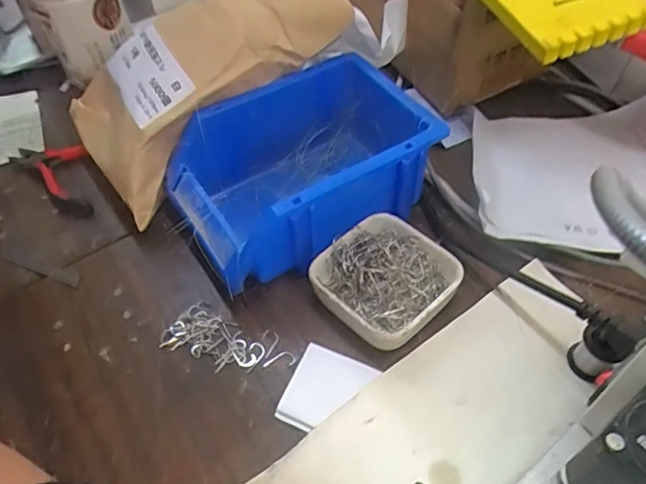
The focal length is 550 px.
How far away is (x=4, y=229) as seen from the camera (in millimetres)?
450

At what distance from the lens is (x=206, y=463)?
1.040 ft

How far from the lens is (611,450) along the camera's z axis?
0.699 feet

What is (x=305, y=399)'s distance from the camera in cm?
34.0

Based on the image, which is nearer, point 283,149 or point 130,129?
point 130,129

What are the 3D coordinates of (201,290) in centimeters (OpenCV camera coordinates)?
(-8.8, 3.5, 39.5)

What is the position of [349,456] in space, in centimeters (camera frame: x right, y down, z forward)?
(1.5, 12.4, 31.7)

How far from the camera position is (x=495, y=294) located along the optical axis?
38.0cm

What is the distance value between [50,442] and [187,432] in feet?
0.271

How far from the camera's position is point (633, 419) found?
8.61 inches

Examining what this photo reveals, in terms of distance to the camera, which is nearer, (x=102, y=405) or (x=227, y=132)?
(x=102, y=405)

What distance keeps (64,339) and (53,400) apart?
4.5 cm

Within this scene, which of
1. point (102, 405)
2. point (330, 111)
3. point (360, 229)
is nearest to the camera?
point (102, 405)

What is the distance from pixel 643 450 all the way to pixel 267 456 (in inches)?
7.81

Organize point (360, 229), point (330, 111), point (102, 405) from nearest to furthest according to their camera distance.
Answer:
point (102, 405) → point (360, 229) → point (330, 111)

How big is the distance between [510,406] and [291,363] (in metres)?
0.139

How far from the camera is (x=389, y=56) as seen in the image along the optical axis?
485 millimetres

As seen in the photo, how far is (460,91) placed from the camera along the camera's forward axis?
1.568 ft

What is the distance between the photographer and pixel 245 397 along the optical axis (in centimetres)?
34.8

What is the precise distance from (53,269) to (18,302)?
35 millimetres

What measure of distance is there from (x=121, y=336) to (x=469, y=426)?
23.4 centimetres

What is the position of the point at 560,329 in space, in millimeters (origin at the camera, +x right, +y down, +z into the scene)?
(158, 58, 365)

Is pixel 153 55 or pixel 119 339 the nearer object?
pixel 119 339
